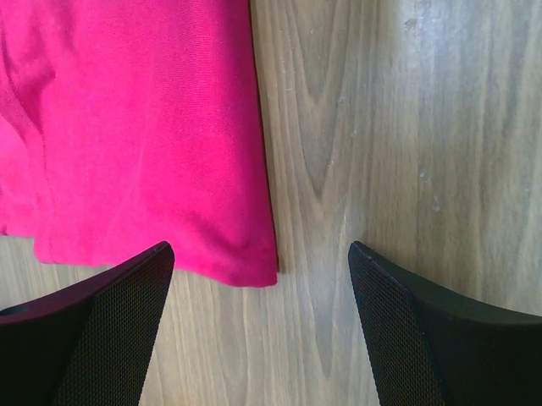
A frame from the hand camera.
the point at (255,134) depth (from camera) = 16.2 centimeters
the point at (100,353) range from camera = 8.8 centimeters
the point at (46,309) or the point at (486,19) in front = the point at (46,309)
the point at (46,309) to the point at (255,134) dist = 11.3 centimeters
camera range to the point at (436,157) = 13.0 centimeters
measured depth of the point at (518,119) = 11.4 centimeters
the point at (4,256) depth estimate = 40.5 centimeters
